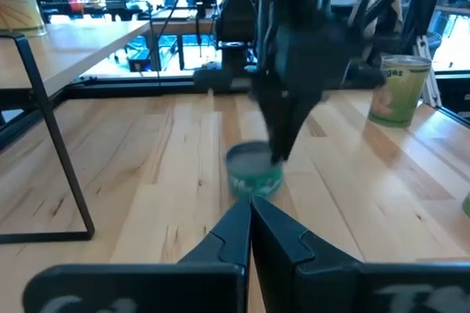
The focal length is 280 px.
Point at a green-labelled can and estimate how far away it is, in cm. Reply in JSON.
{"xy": [406, 69], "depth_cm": 40.3}
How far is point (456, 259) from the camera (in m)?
0.24
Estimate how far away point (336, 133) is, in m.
0.44
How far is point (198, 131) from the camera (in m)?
0.45
